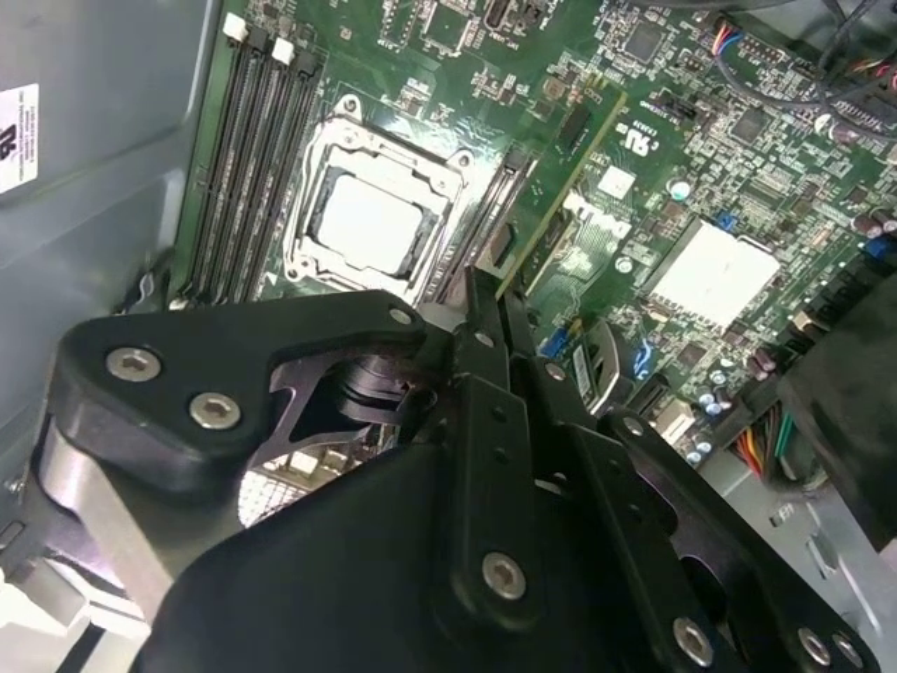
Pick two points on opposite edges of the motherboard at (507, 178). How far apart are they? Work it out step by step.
Real span ~ 30.5 cm
Edge pixels: (208, 88), (832, 276)
Span in the image = sqrt((832 - 208)**2 + (276 - 88)**2) = 652 px
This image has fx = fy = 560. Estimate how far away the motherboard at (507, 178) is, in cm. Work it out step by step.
Depth = focal length * real span / span in the image = 560 * 30.5 / 652 = 26.2 cm
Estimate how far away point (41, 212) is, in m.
0.179
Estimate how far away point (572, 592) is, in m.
0.073
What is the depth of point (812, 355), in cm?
25.8
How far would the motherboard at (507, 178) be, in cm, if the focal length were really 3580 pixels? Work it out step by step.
Depth = focal length * real span / span in the image = 3580 * 30.5 / 652 = 167.5 cm
